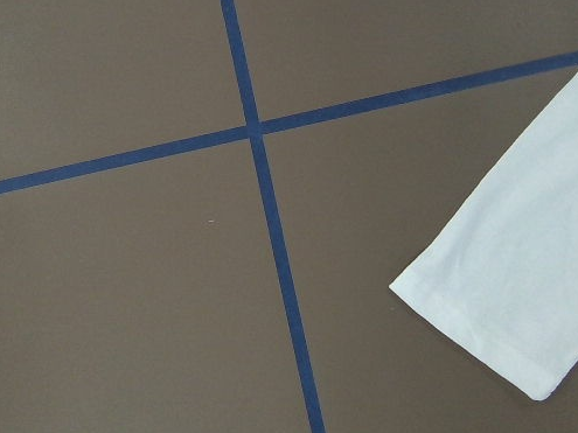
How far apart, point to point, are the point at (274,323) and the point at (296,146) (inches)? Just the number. 5.2
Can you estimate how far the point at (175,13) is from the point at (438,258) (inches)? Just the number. 10.6
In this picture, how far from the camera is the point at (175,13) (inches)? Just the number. 16.1
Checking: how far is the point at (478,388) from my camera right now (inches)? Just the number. 15.6
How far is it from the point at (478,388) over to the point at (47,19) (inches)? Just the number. 16.7
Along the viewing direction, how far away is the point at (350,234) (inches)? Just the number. 15.8
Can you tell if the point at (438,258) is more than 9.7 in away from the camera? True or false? True
